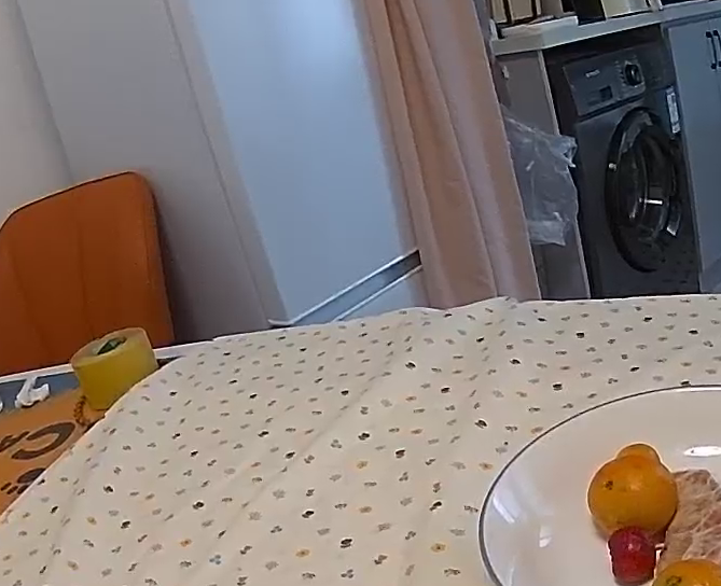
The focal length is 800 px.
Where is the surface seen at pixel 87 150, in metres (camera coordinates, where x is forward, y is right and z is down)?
(1.468, -0.517, -0.287)

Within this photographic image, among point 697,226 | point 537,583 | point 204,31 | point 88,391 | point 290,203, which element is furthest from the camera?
point 697,226

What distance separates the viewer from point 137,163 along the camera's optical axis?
4.459ft

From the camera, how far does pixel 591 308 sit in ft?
2.13

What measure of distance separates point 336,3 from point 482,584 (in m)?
1.16

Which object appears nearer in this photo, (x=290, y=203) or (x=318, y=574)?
(x=318, y=574)

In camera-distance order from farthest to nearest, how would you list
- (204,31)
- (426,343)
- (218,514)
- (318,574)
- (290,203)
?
1. (290,203)
2. (204,31)
3. (426,343)
4. (218,514)
5. (318,574)

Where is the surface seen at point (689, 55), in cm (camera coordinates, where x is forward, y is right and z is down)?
(218.5, 94.8, -74.1)

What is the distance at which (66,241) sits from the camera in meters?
1.41

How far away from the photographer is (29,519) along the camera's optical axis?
0.55 metres

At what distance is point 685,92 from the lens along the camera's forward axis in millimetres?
2169

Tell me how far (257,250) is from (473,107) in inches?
19.67

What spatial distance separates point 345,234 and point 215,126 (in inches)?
11.75

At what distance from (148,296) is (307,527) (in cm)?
87.0

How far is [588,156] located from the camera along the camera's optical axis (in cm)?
181.5

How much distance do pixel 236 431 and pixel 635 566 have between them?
0.35 metres

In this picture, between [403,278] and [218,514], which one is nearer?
[218,514]

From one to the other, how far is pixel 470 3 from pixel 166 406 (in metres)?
1.04

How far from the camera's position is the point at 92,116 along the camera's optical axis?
1.40 m

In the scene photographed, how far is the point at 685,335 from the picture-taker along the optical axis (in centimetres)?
56.5

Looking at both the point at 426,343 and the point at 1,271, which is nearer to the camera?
the point at 426,343

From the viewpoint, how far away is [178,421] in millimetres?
649

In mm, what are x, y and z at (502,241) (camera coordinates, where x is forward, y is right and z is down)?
(1514, 267, -101)
